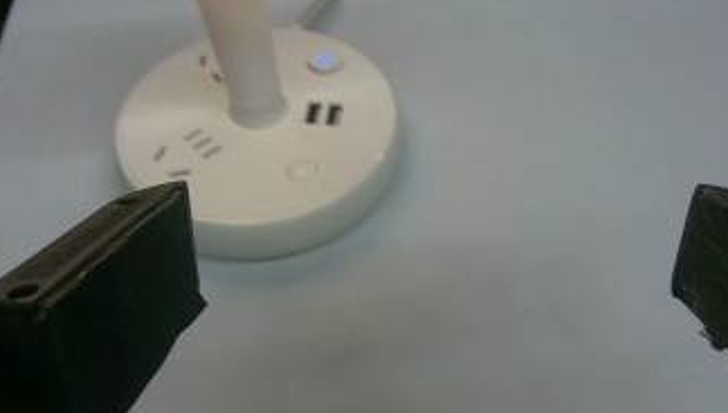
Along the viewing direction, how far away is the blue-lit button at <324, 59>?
Roughly 220 millimetres.
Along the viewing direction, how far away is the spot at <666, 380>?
Roughly 172 millimetres.
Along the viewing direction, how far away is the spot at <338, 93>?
Roughly 212 millimetres.
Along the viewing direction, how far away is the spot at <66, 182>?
Roughly 223 millimetres.
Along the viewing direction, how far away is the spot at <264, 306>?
Roughly 189 millimetres.
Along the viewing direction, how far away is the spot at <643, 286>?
Roughly 192 millimetres.
